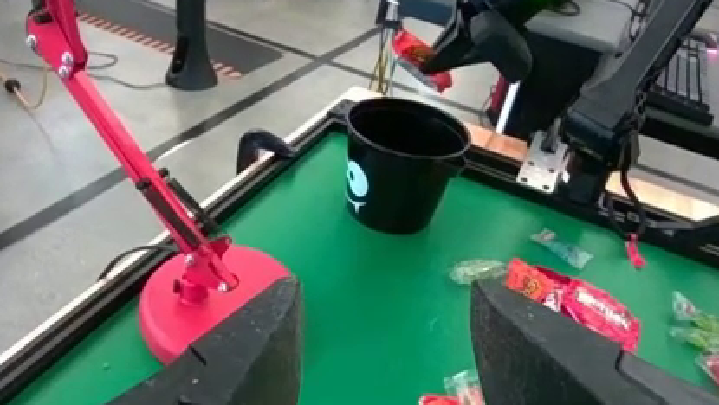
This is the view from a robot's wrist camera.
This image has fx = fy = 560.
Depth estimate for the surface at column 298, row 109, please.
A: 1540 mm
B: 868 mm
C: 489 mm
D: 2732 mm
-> D
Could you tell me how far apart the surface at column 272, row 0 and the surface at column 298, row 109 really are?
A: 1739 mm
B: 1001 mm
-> A
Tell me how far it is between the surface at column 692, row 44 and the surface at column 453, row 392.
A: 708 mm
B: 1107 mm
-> B
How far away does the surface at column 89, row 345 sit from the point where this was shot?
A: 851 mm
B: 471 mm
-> B
